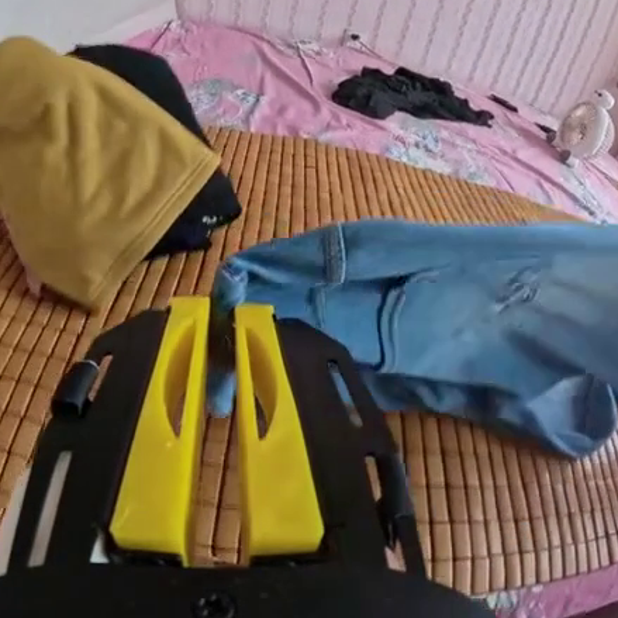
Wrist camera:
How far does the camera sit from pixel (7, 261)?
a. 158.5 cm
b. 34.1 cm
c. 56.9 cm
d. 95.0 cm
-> c. 56.9 cm
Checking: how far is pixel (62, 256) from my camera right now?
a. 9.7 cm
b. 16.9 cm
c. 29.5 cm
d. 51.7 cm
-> d. 51.7 cm
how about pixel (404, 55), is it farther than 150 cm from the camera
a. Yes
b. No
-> a. Yes
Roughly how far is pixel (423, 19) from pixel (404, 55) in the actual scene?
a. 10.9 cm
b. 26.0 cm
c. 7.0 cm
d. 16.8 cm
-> b. 26.0 cm
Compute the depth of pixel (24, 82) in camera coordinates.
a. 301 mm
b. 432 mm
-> b. 432 mm
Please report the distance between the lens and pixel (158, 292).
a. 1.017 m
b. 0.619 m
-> b. 0.619 m
